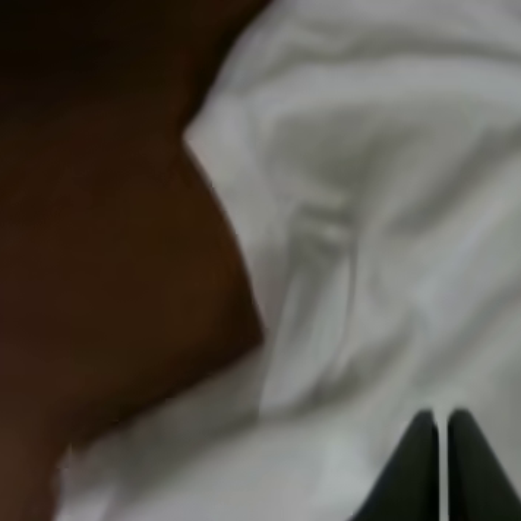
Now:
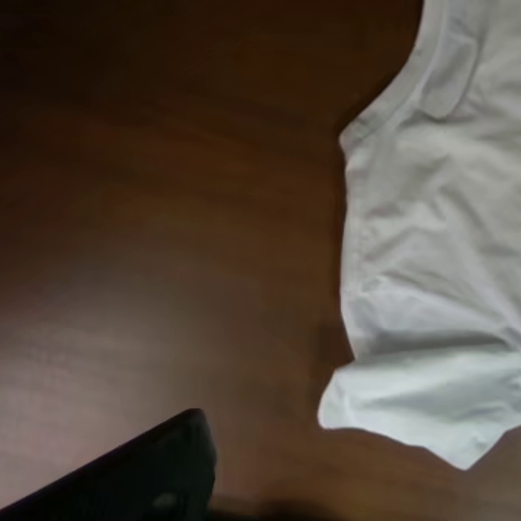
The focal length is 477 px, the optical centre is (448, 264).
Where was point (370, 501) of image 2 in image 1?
out of view
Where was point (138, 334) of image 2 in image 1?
out of view
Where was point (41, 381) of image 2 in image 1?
out of view
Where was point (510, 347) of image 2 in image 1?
out of view
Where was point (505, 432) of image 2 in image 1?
out of view
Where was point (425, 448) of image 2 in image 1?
out of view
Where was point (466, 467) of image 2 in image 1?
out of view
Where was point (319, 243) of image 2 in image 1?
out of view
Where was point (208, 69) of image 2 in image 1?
out of view
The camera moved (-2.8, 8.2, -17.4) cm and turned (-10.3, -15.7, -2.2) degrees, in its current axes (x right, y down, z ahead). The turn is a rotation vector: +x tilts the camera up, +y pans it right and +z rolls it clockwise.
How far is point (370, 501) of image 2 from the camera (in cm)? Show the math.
In image 1: out of view, so can't triangulate
Depth by eye: about 42.8 cm
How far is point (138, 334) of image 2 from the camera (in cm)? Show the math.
In image 1: out of view, so can't triangulate
Depth by eye: about 38.8 cm
